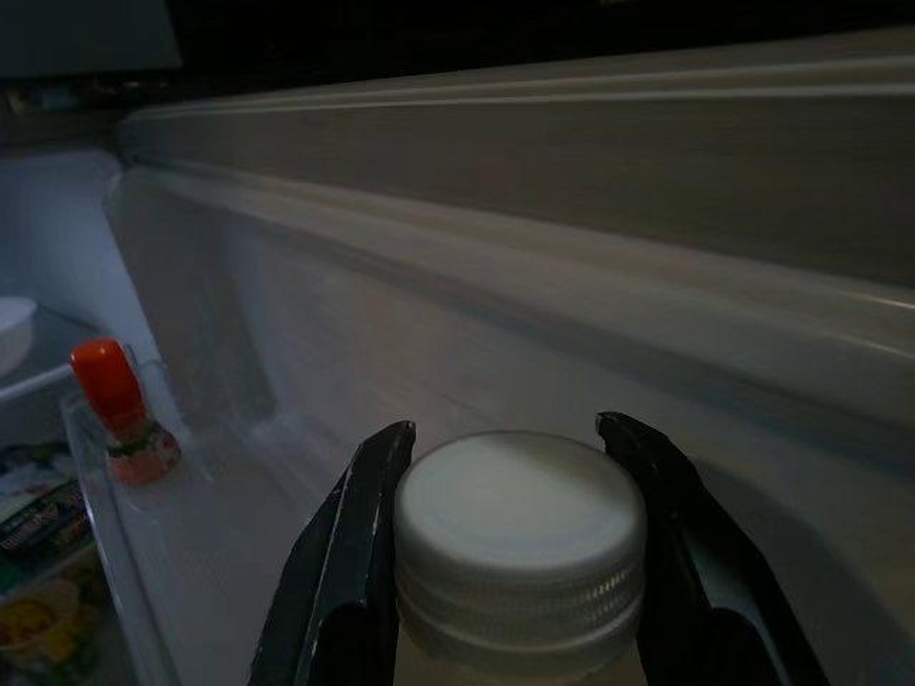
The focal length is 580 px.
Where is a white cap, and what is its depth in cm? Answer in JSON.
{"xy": [519, 528], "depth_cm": 7.5}
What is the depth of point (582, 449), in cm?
9.0
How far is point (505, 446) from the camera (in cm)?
9.1
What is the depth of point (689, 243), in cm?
10.3
